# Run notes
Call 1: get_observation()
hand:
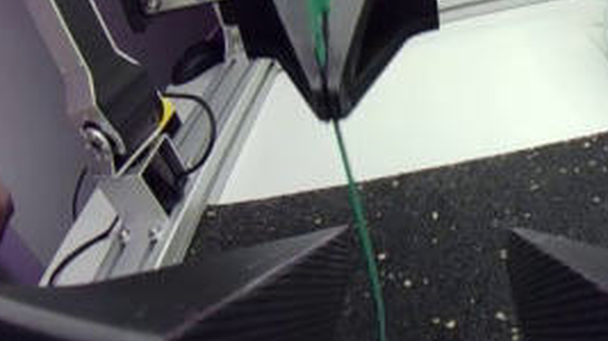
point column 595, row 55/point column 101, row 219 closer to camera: point column 595, row 55
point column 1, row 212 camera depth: 733mm
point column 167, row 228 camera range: 474mm
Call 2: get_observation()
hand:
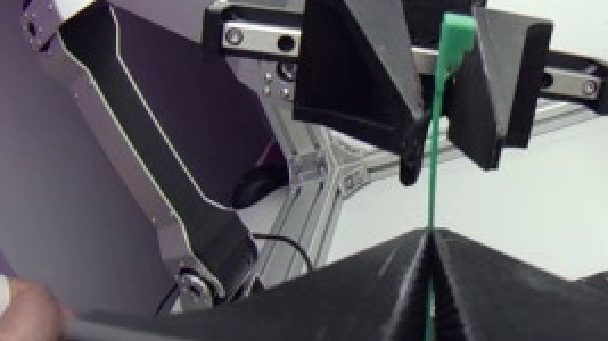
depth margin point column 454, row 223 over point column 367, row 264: 539mm
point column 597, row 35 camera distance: 669mm
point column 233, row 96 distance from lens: 2578mm
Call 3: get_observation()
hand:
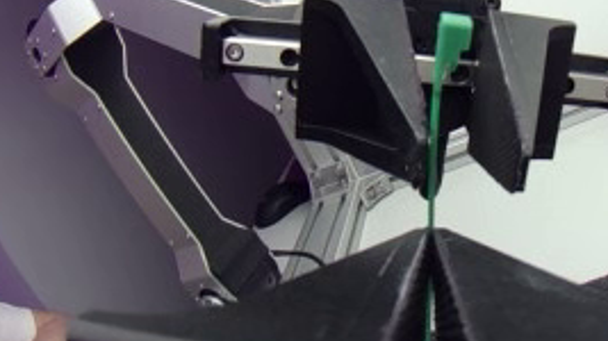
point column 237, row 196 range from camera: 2344mm
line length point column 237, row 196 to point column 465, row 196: 1746mm
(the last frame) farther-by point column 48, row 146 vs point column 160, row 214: 1049mm
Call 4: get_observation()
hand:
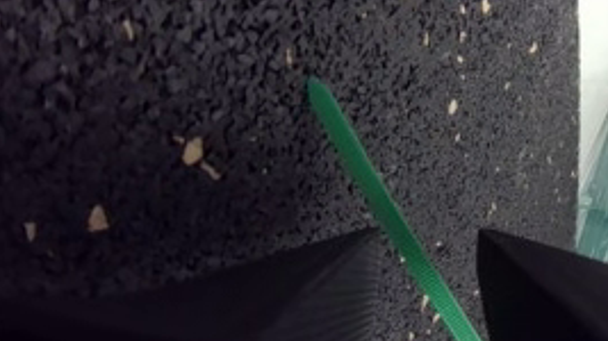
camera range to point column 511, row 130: 201mm
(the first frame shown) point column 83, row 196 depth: 1678mm
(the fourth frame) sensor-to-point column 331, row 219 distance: 129mm
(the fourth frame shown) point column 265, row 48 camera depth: 99mm
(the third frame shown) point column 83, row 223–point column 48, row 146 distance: 263mm
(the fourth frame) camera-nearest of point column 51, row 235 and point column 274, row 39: point column 51, row 235
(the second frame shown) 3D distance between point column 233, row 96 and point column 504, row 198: 2093mm
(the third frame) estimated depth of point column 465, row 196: 679mm
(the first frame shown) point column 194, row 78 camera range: 891mm
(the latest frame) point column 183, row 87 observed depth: 88mm
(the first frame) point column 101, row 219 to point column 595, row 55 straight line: 616mm
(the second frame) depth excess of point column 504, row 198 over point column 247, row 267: 116mm
